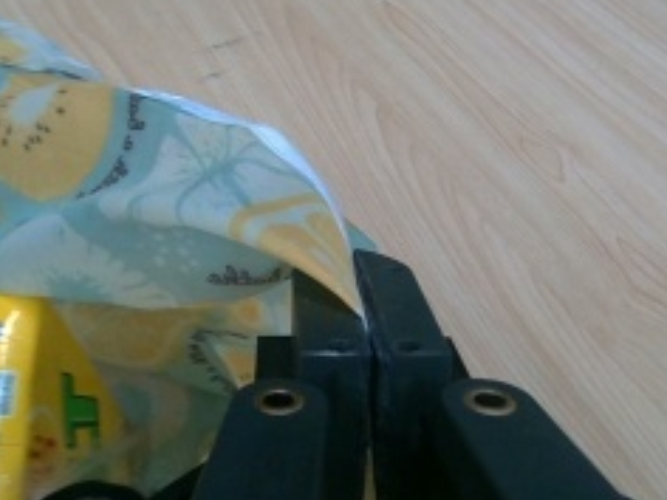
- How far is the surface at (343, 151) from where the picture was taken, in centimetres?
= 30.7
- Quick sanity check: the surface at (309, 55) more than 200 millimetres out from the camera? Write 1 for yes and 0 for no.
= 1
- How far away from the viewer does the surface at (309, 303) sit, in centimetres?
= 9.2
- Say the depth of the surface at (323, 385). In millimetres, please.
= 79
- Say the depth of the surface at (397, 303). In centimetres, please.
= 9.0
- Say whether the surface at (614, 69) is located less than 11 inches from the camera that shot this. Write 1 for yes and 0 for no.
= 0
